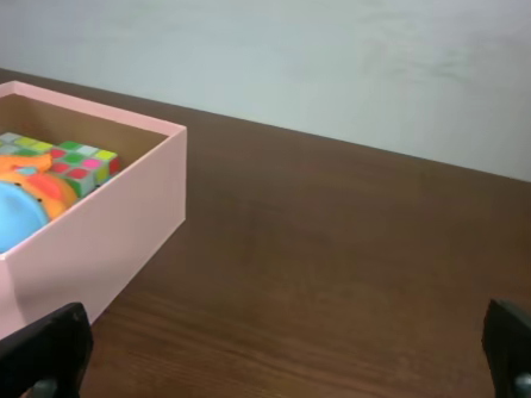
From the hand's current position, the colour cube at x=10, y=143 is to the left.
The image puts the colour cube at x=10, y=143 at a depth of 0.360m.
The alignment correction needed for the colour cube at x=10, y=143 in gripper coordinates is 0.253m to the left and 0.045m down.
